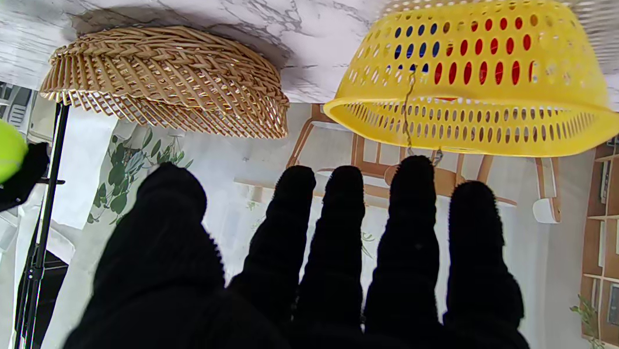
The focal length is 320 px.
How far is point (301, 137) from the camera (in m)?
0.801
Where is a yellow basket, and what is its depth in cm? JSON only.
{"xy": [487, 63], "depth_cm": 15.4}
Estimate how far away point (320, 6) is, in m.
0.217
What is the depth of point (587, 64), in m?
0.150
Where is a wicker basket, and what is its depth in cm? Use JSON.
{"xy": [174, 78], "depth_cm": 26.4}
